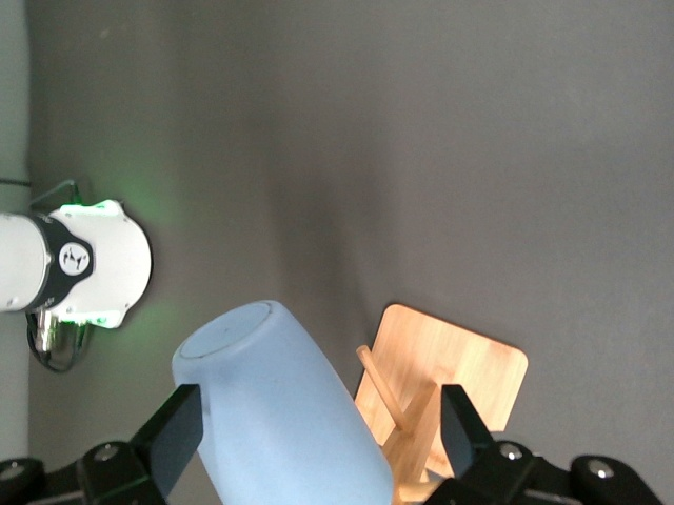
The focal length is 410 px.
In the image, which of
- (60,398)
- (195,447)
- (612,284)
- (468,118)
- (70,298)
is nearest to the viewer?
(195,447)

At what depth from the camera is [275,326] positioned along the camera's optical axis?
0.173 meters

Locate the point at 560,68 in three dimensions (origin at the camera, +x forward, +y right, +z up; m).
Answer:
(0.428, 0.234, 0.197)

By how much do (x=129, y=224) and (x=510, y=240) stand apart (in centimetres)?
51.4

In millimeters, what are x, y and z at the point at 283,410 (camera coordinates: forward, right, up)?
(163, -23, -63)

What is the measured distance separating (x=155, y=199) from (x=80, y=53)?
0.293 metres

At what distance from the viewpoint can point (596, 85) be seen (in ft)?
1.367

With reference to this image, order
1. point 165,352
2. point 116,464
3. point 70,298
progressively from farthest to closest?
1. point 165,352
2. point 70,298
3. point 116,464

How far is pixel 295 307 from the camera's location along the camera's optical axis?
51.3 cm

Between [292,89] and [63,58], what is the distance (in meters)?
0.427

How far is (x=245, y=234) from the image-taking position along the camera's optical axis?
0.540 meters

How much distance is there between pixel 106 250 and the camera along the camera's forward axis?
0.533 m

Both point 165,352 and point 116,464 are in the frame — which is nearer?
point 116,464

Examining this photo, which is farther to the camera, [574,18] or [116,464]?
[574,18]

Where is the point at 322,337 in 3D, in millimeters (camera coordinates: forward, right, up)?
(500, -21, -102)

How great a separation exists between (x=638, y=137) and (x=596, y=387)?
0.254 meters

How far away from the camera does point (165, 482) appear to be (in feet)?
0.402

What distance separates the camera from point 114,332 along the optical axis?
0.604m

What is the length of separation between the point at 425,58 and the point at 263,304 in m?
0.403

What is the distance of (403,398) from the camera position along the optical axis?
45.2 cm

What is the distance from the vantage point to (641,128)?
1.319 ft

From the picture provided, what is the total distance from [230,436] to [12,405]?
697mm

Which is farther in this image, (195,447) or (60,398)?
(60,398)
